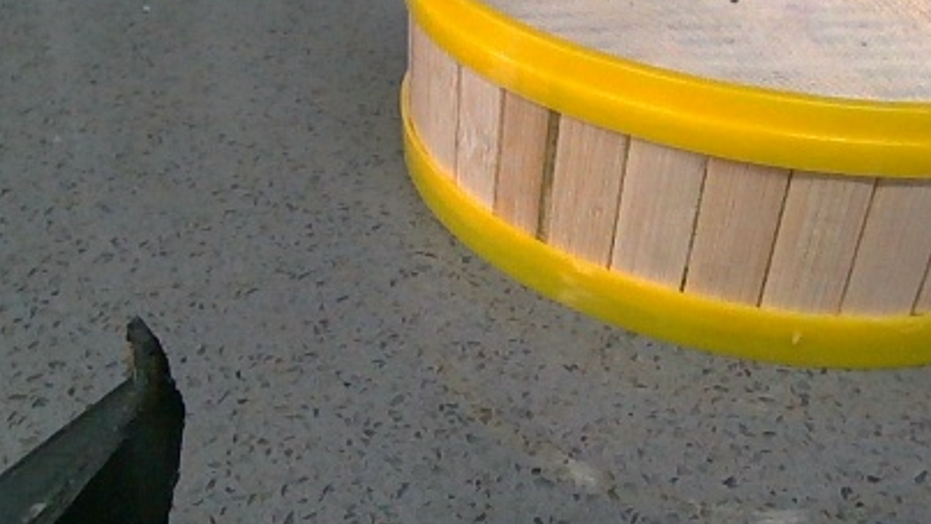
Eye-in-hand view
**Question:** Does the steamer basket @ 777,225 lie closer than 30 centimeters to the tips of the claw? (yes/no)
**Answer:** Yes

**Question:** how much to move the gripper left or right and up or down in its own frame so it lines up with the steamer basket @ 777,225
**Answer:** Right 5.7 centimeters, then down 3.4 centimeters

